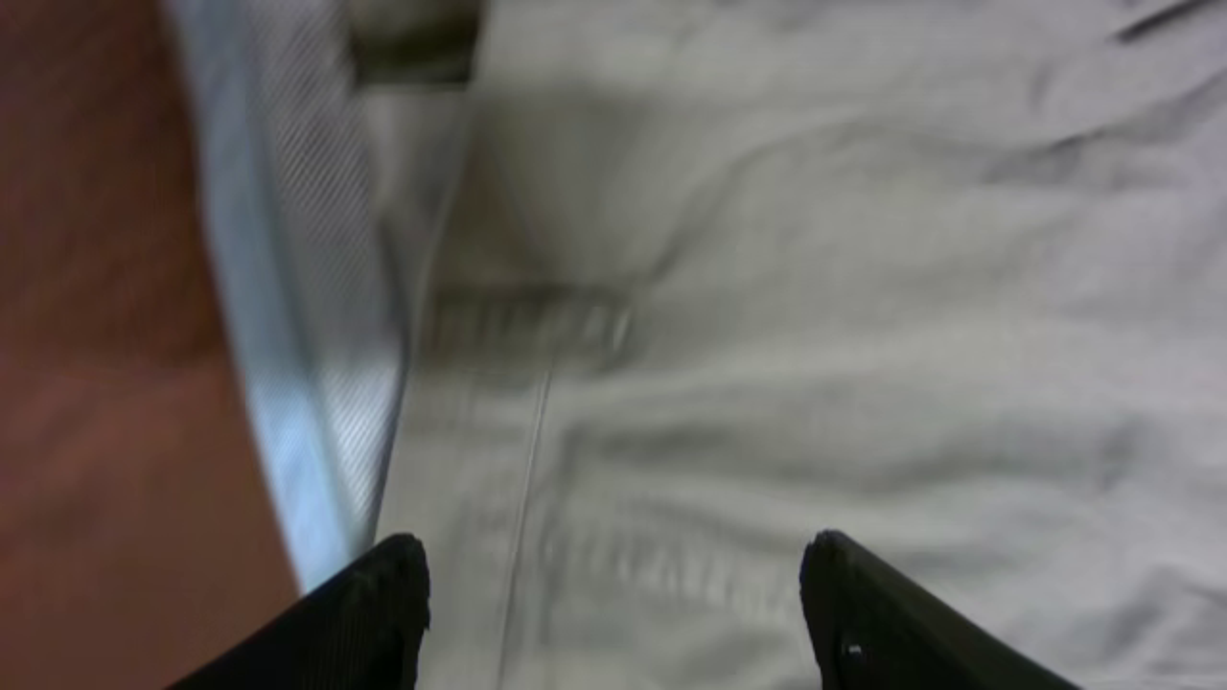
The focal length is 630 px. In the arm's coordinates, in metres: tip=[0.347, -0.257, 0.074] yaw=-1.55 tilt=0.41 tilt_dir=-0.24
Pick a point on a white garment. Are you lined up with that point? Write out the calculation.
White garment: at (884, 194)
Where the gripper would land: (582, 448)
Gap right in the image ~ 0.087 m
Gap up in the image ~ 0.073 m
Image right, in the arm's axes = (cos(yaw), sin(yaw)) = (cos(-1.55), sin(-1.55)) = (0.021, -1.000)
Image up, in the arm's axes = (-sin(yaw), cos(yaw)) = (1.000, 0.021)
Move = gap right * image right + gap up * image up = 0.087 * (0.021, -1.000) + 0.073 * (1.000, 0.021) = (0.075, -0.085) m
Goal = tip + move = (0.347, -0.257) + (0.075, -0.085) = (0.422, -0.342) m
Length of the move = sqrt(0.075**2 + (-0.085)**2) = 0.113 m
Lined up (within 0.02 m)? 0.113 >= 0.02, so no
